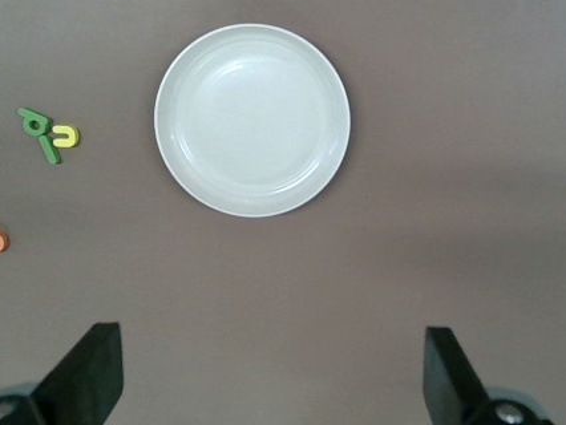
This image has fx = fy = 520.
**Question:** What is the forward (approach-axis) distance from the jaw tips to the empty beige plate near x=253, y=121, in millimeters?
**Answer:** around 388 mm

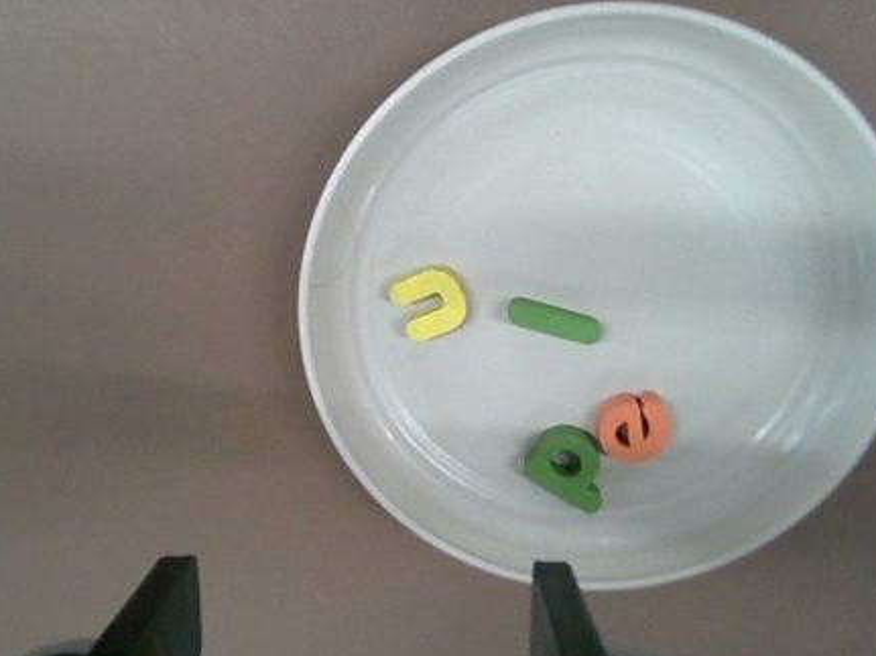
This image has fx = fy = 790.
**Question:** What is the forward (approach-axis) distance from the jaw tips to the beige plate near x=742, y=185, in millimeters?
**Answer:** around 103 mm

